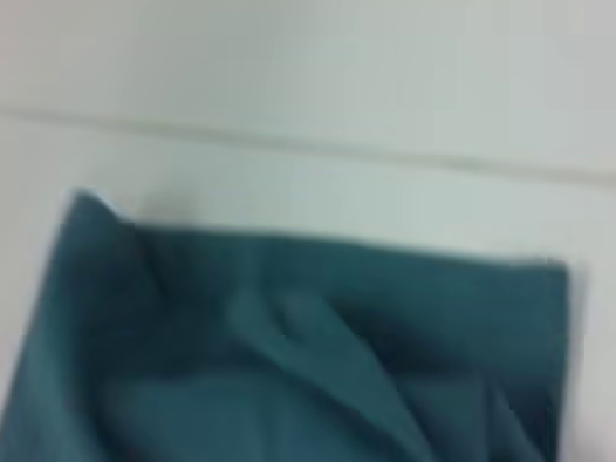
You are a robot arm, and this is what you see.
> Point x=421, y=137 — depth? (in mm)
Point x=421, y=137 sits about 386 mm away.
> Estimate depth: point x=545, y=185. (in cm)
35.7 cm, roughly.
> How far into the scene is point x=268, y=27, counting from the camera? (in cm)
About 44.5 cm.
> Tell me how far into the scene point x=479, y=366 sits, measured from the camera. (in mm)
Somewhere near 322 mm.
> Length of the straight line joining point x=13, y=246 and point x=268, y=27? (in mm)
Best guess: 204 mm.
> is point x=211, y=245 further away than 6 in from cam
yes
